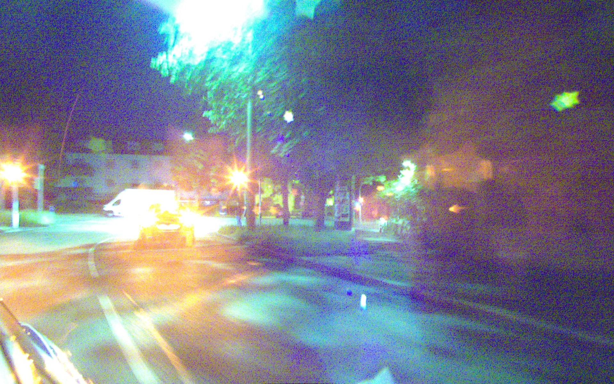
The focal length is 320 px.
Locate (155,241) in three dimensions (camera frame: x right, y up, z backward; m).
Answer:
(-4.57, -1.54, -9.96)

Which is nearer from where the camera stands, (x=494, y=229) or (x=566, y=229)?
(x=566, y=229)

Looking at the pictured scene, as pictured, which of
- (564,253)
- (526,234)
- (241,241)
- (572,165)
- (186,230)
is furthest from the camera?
(241,241)

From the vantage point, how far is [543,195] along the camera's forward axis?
24.6 feet

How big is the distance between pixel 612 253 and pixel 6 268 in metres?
13.0

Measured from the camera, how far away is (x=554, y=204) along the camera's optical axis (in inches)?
293

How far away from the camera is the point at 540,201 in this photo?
7.89m

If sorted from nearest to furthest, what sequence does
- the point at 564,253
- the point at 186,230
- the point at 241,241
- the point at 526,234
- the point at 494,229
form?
the point at 564,253
the point at 526,234
the point at 494,229
the point at 186,230
the point at 241,241

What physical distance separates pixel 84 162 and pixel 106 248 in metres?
41.1

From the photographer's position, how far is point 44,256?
904cm

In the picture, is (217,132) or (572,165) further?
(217,132)

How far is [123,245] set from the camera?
487 inches

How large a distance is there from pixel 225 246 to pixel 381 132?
272 inches

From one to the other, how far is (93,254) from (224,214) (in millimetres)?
45405

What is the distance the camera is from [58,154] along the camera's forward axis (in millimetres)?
32656

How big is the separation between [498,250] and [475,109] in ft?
14.2

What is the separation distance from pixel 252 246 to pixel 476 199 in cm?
717

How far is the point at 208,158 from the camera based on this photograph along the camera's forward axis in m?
35.6

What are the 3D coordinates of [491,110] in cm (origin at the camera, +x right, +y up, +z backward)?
(417, 172, -705)

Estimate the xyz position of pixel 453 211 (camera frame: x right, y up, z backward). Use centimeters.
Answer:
(583, -77, -1227)

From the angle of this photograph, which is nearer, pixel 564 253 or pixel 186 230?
pixel 564 253

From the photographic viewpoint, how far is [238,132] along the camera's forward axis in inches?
668

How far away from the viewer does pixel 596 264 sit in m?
6.55
